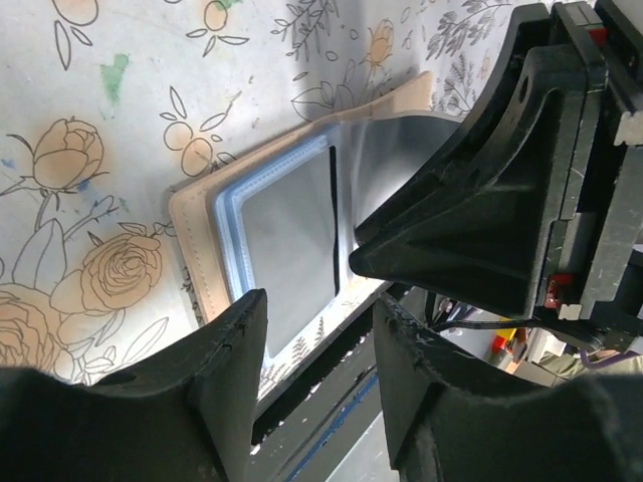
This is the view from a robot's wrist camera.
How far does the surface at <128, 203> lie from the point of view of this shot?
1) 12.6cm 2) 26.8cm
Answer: 1
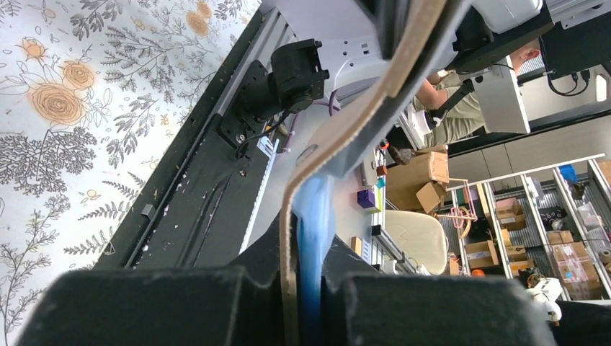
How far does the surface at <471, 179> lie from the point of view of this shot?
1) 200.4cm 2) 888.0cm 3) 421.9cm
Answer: 3
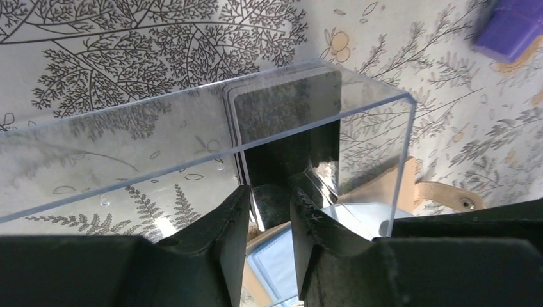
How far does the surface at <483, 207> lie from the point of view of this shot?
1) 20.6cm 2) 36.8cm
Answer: 1
